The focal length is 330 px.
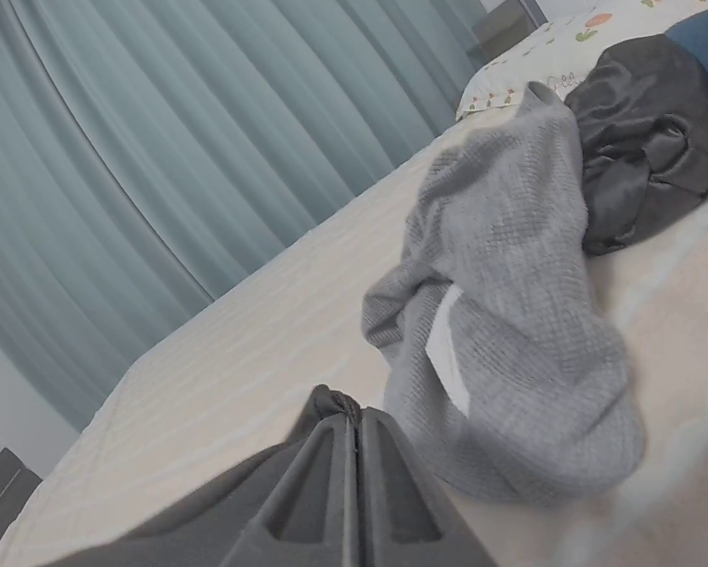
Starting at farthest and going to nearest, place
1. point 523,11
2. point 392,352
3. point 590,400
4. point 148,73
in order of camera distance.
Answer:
point 148,73 → point 523,11 → point 392,352 → point 590,400

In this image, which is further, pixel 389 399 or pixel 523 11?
pixel 523 11

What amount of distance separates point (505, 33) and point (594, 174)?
124.4cm

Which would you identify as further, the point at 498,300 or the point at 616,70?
the point at 616,70

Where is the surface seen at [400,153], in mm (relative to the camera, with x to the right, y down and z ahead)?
(194, -527, 1267)

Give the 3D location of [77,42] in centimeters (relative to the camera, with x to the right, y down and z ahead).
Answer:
(-124.4, -103.0, 93.3)

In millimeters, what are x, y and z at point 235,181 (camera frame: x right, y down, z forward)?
(-493, -415, 1272)

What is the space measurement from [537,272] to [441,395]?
84mm

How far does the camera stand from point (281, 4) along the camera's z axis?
1012 millimetres

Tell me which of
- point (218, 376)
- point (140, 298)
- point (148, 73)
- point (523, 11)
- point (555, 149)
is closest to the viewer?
point (555, 149)

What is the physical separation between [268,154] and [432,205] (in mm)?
1217

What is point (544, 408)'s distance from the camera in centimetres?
10.9

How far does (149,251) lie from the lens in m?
1.370

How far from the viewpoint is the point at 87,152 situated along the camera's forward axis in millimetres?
1168

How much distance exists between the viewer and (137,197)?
4.132ft

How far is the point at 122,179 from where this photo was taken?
1221 mm

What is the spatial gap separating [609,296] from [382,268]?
0.943 feet

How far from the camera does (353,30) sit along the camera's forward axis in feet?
3.570

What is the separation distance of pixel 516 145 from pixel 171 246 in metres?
1.509

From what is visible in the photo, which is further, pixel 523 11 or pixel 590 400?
pixel 523 11

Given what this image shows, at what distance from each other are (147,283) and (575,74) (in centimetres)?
174.2

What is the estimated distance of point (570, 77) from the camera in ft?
1.416

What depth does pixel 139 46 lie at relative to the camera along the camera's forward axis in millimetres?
1000
